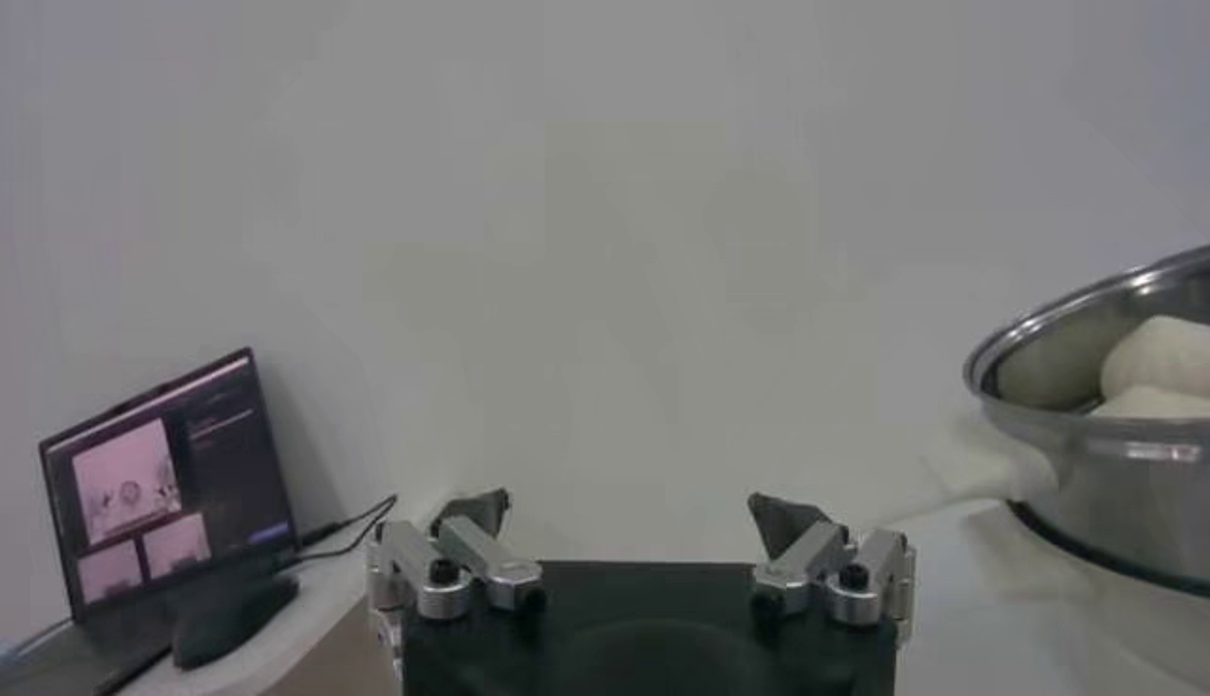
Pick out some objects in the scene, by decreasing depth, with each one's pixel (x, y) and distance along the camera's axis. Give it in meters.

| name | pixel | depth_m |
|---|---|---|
| black laptop | [165, 496] | 0.758 |
| black computer mouse | [207, 632] | 0.470 |
| white food item | [1165, 352] | 0.363 |
| white food item | [1140, 400] | 0.305 |
| silver metal pot | [1133, 496] | 0.253 |

